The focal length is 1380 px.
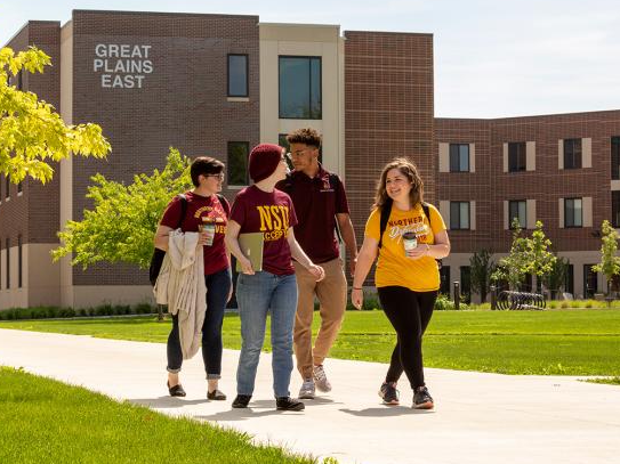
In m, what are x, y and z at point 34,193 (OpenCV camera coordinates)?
(-12.33, -1.74, 62.02)

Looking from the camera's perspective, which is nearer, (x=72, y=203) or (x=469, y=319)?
(x=469, y=319)

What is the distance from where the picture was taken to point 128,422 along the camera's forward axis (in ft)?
31.7

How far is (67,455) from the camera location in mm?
7934

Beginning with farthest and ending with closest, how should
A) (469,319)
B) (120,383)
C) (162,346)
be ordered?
(469,319) > (162,346) > (120,383)

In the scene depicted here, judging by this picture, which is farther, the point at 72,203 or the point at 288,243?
the point at 72,203

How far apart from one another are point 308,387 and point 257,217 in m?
1.67

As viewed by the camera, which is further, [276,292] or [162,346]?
[162,346]

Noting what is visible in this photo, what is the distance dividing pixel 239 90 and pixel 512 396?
49.4m

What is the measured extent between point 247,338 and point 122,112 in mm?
49103

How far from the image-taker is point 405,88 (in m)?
62.4

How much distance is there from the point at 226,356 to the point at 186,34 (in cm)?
4209

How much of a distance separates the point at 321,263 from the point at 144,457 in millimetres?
4391

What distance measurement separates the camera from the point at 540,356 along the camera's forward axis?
20.0m

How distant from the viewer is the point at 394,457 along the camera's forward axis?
7.84 metres

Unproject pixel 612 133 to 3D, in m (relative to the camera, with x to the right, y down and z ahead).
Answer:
(17.50, -5.68, 79.81)

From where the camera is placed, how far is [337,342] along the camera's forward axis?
2484cm

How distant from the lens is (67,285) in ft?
197

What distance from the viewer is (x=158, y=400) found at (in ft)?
39.2

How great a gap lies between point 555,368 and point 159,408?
6.82 meters

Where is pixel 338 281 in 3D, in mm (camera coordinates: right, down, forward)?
(246, 423, 11913)

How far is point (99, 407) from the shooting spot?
10.9 metres

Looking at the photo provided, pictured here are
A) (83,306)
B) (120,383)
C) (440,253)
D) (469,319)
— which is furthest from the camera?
(83,306)
